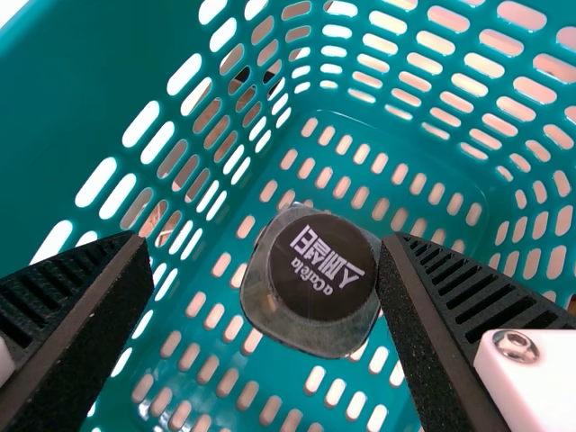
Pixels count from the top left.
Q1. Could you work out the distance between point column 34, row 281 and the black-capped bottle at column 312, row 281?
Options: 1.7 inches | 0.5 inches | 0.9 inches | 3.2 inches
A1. 3.2 inches

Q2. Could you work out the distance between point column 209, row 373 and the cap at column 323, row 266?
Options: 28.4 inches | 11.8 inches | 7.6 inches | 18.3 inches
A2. 7.6 inches

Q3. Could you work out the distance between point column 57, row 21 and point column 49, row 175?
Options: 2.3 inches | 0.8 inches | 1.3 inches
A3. 2.3 inches

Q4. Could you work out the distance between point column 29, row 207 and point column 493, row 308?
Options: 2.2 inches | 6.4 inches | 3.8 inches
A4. 6.4 inches

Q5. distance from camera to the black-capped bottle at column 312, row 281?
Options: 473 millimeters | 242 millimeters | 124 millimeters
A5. 124 millimeters

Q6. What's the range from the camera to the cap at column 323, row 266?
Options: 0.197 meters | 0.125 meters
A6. 0.125 meters

